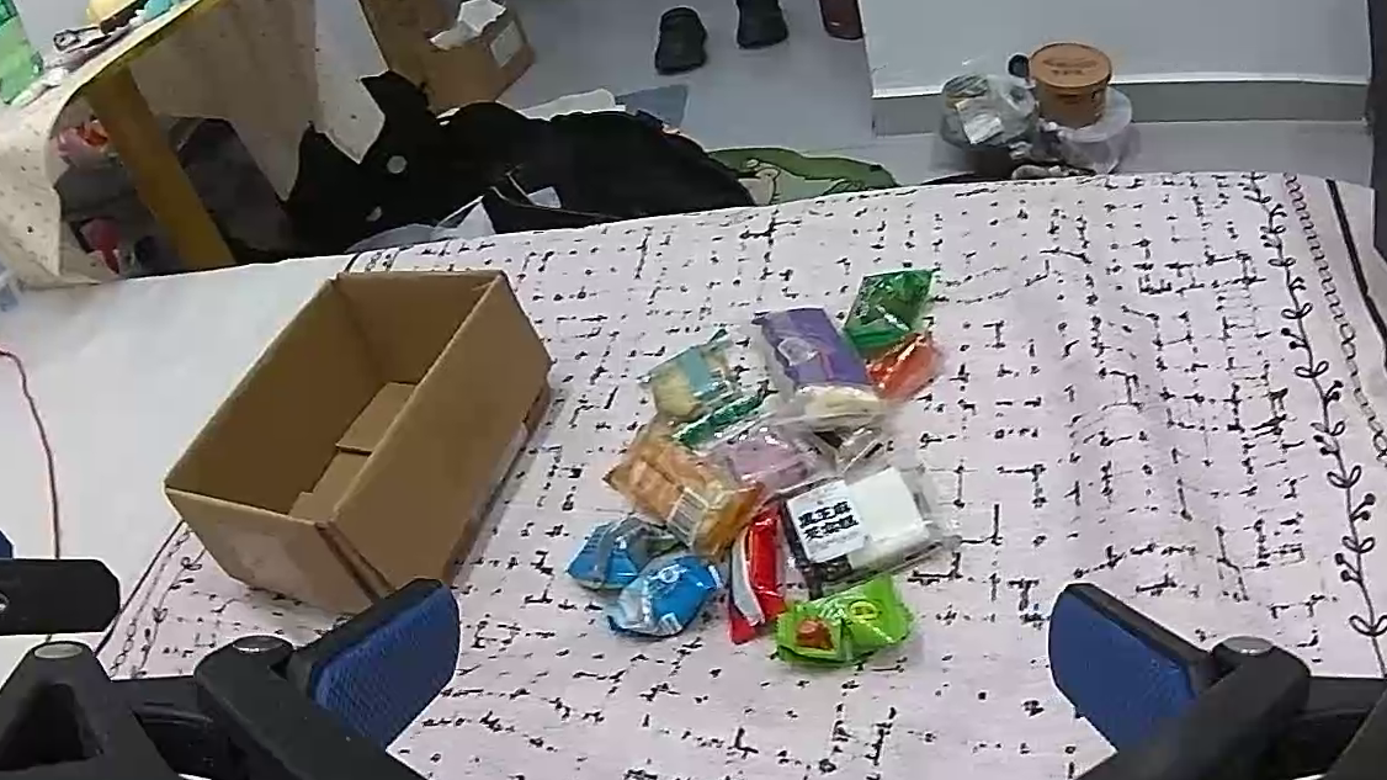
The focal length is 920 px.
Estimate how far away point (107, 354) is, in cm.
80.7
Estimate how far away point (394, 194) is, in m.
1.631
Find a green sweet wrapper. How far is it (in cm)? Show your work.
Location: (838, 630)
Edges: (776, 648), (906, 606)
Apparent span = √((906 − 776)² + (648 − 606)²) = 137 px
Actual span ≈ 6.0 cm
Distance from the camera = focal length × actual span ÷ apparent span = 920 × 6.0 ÷ 137 = 40.3 cm
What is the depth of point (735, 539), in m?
0.454
